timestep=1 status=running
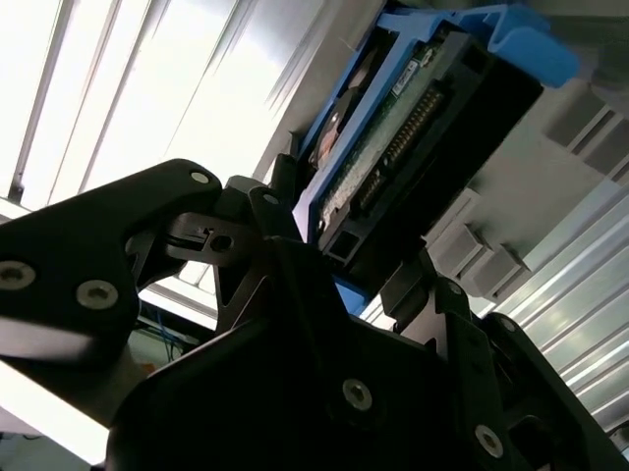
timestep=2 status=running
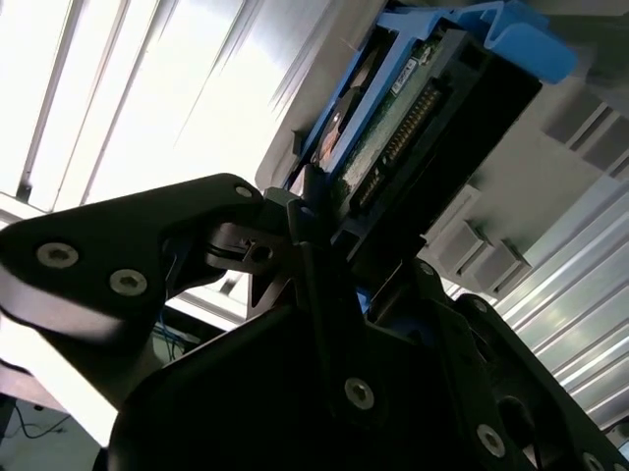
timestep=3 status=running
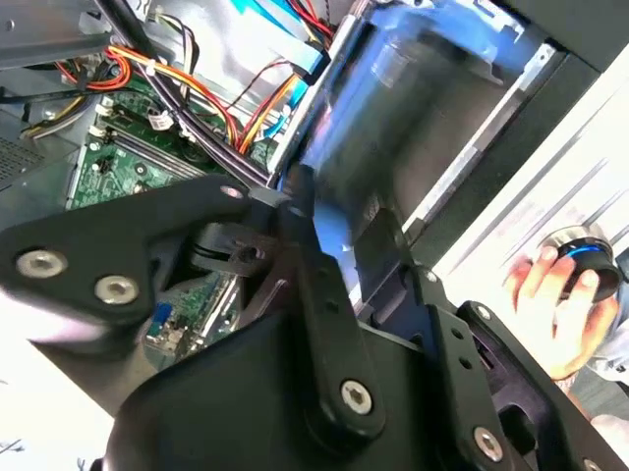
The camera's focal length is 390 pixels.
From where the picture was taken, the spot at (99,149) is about 0.350 m away.
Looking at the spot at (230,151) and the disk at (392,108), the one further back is the spot at (230,151).
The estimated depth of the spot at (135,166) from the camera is 0.358 m.
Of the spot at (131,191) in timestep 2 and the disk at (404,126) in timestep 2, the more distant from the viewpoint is the spot at (131,191) in timestep 2.
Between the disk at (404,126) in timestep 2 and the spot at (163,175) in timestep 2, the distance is 0.206 m.
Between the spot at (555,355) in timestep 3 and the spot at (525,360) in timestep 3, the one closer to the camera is the spot at (525,360) in timestep 3.
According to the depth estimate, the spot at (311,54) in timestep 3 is 0.144 m from the camera.
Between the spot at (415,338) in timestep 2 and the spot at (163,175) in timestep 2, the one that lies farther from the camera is the spot at (163,175) in timestep 2.
